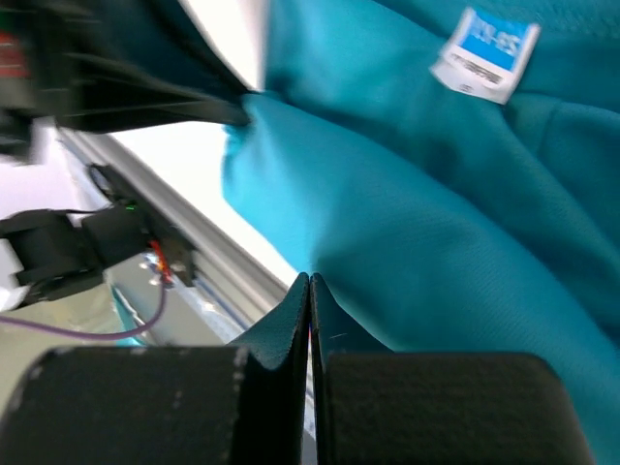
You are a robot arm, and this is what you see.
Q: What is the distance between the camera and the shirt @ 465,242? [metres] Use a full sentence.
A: The z-distance from the camera to the shirt @ 465,242 is 0.123 m.
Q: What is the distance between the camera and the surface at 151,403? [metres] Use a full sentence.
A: The z-distance from the camera to the surface at 151,403 is 0.032 m.
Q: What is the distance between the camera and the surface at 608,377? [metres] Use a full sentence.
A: The z-distance from the camera to the surface at 608,377 is 0.106 m.
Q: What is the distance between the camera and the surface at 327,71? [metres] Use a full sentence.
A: The z-distance from the camera to the surface at 327,71 is 0.160 m.
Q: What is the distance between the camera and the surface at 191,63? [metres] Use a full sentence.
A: The z-distance from the camera to the surface at 191,63 is 0.139 m.
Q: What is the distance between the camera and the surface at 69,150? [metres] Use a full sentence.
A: The z-distance from the camera to the surface at 69,150 is 0.598 m.
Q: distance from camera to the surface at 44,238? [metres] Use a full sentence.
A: The image puts the surface at 44,238 at a depth of 0.359 m.
